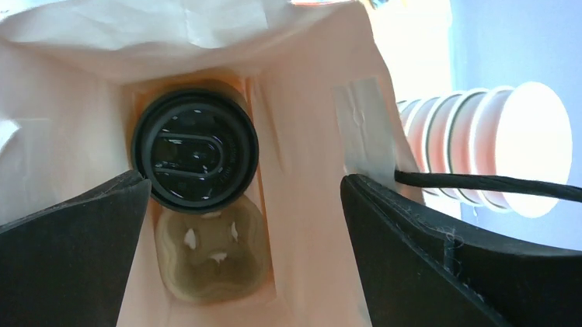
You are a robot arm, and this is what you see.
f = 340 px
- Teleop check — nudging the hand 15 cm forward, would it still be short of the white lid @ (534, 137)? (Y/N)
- N
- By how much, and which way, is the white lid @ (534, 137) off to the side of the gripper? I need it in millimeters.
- Right 193 mm
